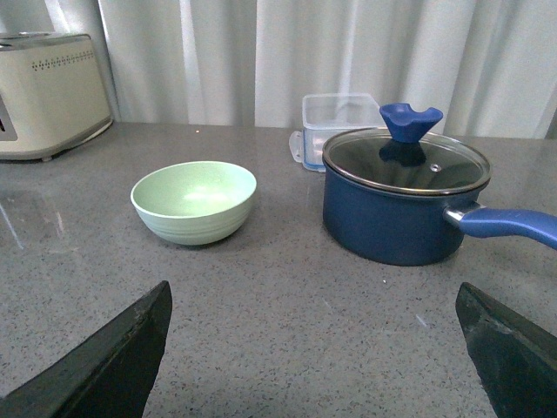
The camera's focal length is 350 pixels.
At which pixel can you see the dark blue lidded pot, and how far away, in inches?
(x=400, y=196), 11.9 inches
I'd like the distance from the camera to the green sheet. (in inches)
No green sheet in view, so I can't say.
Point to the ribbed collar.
I don't see any ribbed collar in this image.
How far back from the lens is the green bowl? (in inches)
The green bowl is at a depth of 17.2 inches.
